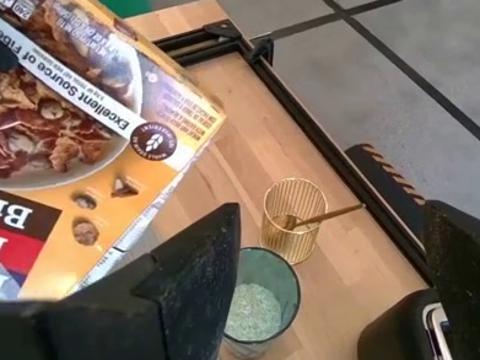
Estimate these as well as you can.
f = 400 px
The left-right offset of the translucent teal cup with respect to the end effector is 38mm left.
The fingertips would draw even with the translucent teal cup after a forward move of 263mm.
